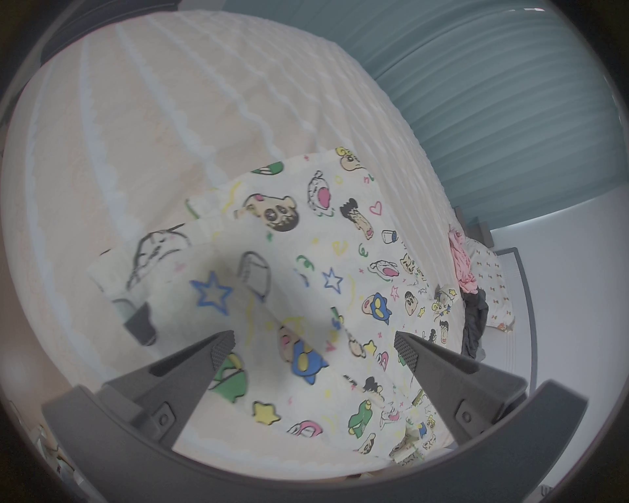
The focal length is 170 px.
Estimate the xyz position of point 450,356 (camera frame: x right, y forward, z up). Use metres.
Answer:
(0.054, 0.050, -0.042)

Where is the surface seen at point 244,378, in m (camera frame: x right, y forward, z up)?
(-0.045, 0.089, -0.082)

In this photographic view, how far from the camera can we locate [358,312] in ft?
0.587

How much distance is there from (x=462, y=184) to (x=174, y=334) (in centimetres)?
177.0

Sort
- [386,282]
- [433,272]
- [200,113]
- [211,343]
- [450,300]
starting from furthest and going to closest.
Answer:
[433,272] → [450,300] → [386,282] → [200,113] → [211,343]

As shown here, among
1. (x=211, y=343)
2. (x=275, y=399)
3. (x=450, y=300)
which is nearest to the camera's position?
(x=211, y=343)

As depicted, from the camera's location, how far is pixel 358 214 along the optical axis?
221mm

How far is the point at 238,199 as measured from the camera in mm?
128

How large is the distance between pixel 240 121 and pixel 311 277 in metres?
0.180

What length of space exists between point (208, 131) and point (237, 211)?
0.090 m

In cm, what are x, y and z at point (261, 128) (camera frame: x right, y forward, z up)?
(-5.8, 15.9, 13.6)

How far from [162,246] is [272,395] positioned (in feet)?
0.406

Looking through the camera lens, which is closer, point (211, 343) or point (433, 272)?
point (211, 343)

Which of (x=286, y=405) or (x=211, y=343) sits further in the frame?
(x=286, y=405)

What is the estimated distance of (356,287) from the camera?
0.188 meters

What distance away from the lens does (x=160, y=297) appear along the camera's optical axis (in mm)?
76

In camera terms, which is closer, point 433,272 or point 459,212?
point 433,272

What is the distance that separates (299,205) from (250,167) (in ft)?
0.193

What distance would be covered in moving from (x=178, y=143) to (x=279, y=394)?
0.707 ft

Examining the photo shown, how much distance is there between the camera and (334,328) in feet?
0.457

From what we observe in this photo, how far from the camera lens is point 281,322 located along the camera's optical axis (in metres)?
0.117

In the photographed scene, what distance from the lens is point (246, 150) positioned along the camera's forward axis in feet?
0.471

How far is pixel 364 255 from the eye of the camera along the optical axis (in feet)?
0.706
